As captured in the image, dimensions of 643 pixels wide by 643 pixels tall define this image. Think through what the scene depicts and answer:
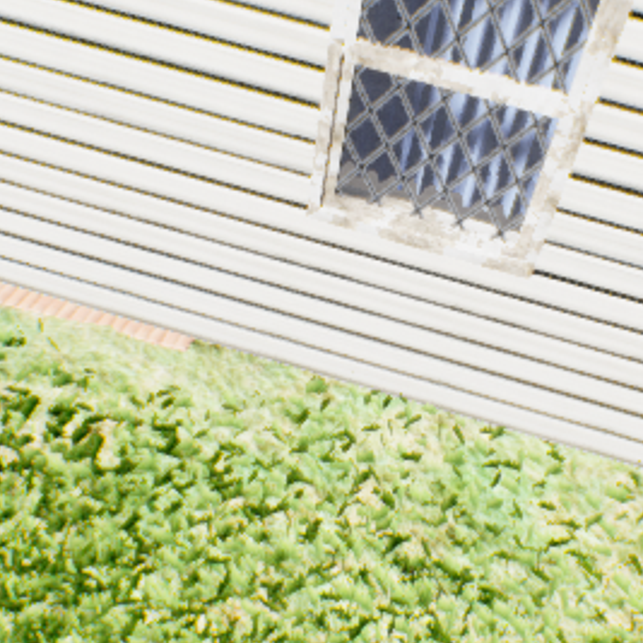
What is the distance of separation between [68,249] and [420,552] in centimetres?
229

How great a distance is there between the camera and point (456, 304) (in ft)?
11.6

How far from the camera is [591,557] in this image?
3.46 m

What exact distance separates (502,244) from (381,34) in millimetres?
1033

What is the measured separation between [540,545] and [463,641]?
64 centimetres

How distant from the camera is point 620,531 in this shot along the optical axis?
3580mm

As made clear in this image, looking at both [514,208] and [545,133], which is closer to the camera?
[545,133]

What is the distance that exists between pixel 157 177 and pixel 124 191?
0.22 metres

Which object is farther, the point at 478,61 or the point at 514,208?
the point at 514,208

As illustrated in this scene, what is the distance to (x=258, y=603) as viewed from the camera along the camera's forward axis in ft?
10.2

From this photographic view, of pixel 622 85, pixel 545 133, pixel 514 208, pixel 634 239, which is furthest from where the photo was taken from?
pixel 514 208

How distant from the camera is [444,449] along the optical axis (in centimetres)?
383

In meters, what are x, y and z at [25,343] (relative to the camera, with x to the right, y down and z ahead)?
(-1.39, 0.09, 3.90)

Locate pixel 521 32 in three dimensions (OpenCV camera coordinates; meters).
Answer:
(0.82, -1.18, 2.98)

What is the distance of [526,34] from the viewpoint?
302 centimetres

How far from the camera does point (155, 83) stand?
3.27m

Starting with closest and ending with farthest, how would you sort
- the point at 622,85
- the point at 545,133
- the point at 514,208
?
the point at 622,85 < the point at 545,133 < the point at 514,208

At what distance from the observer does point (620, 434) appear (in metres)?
3.77

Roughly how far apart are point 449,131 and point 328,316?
3.55ft

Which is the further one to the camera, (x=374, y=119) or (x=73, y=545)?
(x=374, y=119)

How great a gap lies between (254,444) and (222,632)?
99 cm

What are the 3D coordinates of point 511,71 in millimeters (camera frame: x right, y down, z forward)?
(809, -1059, 3108)

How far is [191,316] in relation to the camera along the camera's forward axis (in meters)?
4.12
